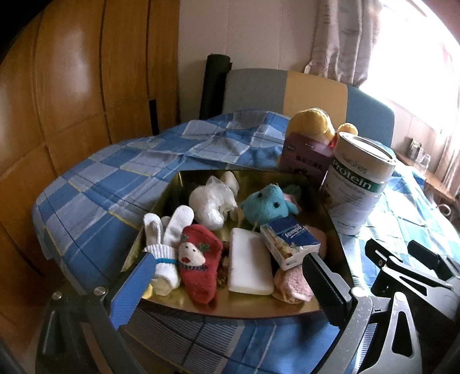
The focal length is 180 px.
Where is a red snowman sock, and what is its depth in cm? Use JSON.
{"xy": [198, 270], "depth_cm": 19.5}
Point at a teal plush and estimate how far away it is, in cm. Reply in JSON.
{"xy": [267, 203], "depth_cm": 25.8}
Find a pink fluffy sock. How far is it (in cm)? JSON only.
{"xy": [290, 283], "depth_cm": 17.6}
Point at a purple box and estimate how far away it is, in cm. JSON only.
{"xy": [305, 157], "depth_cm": 31.8}
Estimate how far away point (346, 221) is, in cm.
27.0
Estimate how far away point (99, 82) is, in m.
0.570
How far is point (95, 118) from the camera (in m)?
0.645
